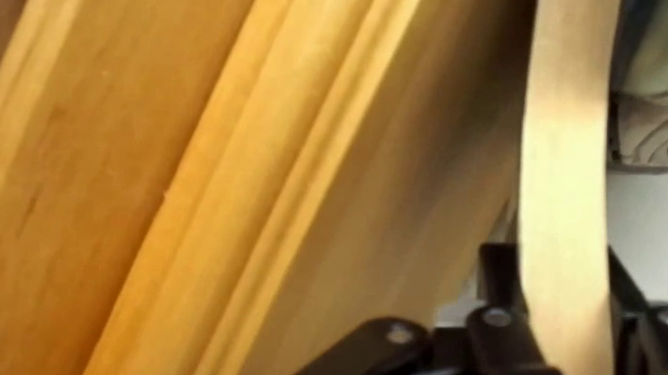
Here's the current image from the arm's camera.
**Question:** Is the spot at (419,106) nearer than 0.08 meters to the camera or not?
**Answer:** no

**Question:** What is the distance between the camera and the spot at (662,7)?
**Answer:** 0.146 meters

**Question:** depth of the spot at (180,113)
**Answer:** 0.179 meters

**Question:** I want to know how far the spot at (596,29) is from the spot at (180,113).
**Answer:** 0.102 meters

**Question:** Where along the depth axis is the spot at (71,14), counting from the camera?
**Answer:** 0.153 meters

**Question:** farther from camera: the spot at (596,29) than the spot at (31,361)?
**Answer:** no

